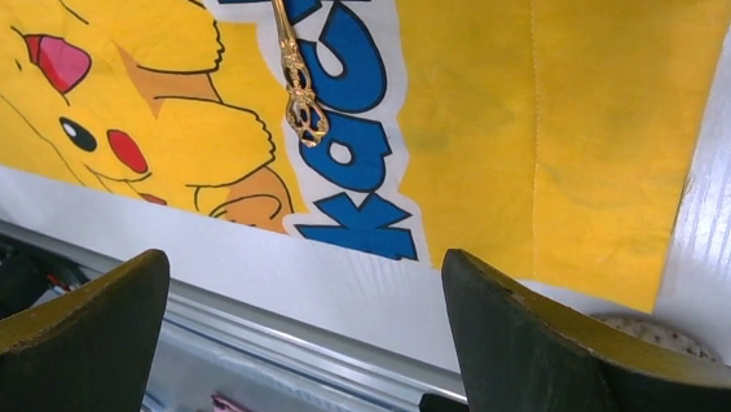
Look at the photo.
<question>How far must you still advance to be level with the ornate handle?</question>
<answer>Around 0.084 m to go.</answer>
